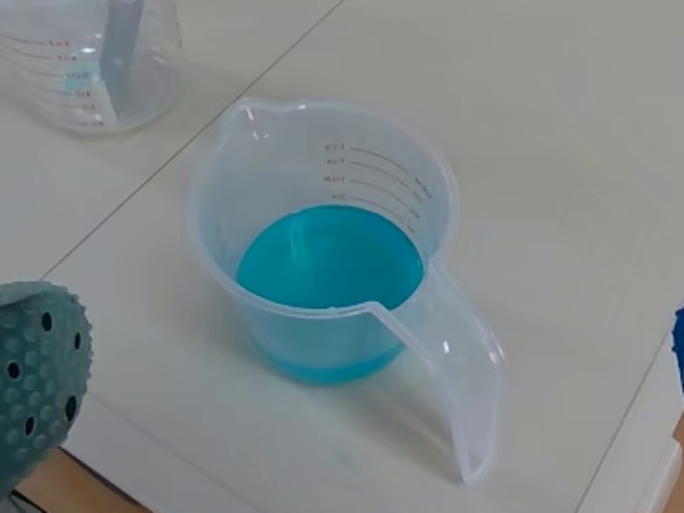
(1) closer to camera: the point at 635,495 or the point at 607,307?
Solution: The point at 635,495
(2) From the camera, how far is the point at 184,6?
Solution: 44.6 centimeters
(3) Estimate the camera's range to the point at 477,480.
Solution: 28.9 centimeters
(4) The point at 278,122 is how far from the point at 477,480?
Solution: 16.4 centimeters
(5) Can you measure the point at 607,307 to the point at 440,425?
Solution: 10.0 centimeters
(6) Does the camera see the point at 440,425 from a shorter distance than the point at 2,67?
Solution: Yes
